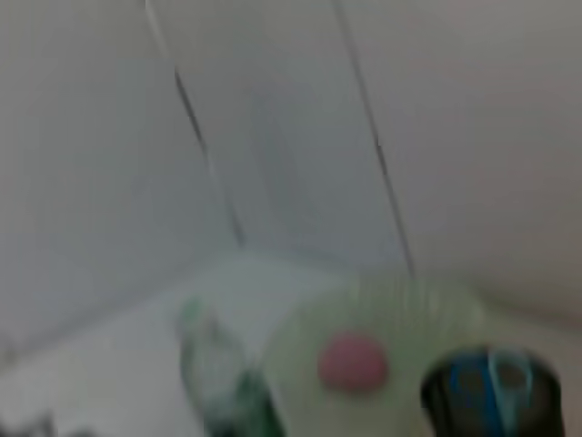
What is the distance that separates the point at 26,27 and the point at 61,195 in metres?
0.224

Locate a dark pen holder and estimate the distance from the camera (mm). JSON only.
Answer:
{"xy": [453, 417], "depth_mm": 332}

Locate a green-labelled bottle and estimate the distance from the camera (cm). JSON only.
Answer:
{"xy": [222, 381], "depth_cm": 39.8}

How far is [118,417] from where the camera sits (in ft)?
1.879

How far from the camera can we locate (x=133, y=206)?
84.8cm

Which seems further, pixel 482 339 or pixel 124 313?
pixel 124 313

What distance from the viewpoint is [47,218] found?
78.3cm

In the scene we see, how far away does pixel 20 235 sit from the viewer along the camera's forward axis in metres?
0.767

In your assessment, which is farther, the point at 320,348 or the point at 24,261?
the point at 24,261

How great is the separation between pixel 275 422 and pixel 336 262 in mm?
370

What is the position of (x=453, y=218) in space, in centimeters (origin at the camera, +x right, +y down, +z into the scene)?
(16.1, -0.2, 57.0)

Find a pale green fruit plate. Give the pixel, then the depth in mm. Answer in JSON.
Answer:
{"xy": [428, 306], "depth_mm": 574}

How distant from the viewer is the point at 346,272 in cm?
74.6

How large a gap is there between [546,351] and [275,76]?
1.373 ft

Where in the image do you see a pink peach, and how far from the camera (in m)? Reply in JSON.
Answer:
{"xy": [352, 361], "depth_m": 0.503}

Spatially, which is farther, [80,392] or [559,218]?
[80,392]

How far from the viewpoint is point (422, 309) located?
57.7cm

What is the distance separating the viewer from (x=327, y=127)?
642mm

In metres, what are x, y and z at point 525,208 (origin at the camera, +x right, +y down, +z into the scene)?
(0.205, -0.010, 0.499)

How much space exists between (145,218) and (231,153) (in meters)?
0.171

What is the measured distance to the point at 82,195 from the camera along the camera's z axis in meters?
0.801
